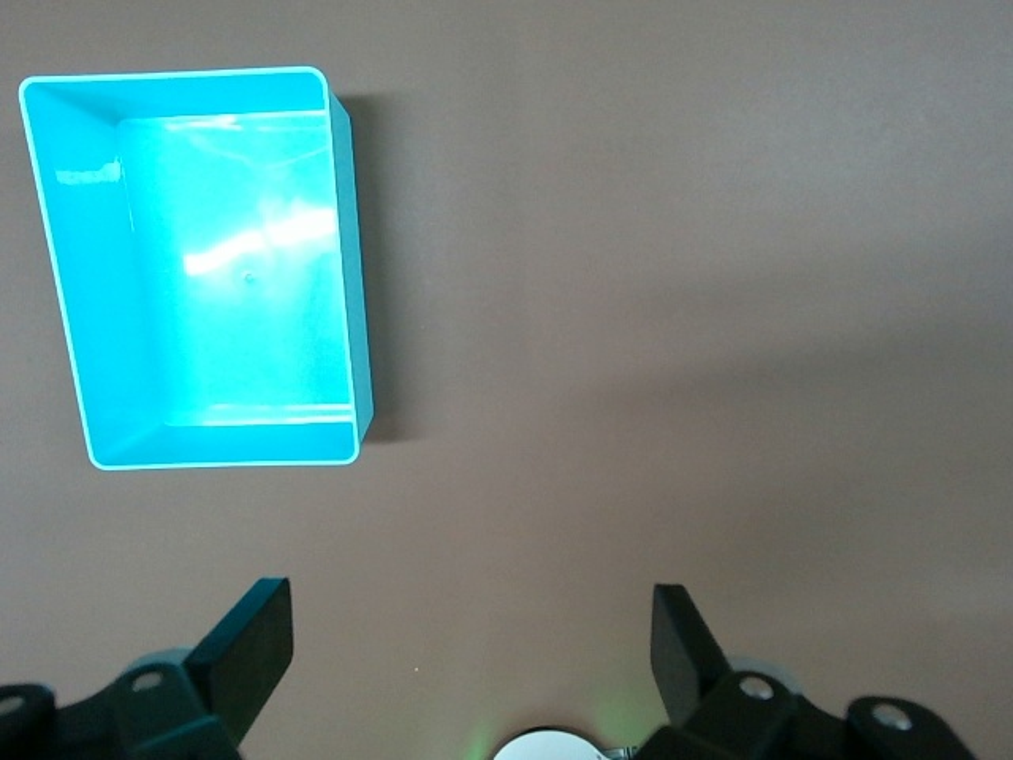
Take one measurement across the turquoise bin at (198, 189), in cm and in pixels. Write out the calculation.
True size ≈ 32.6 cm
Edge pixels: (182, 73), (213, 466)
Apparent size = √((213 - 182)² + (466 - 73)²) = 394 px
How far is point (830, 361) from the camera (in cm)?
61.2
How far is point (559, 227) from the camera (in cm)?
58.7
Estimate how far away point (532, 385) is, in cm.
62.0
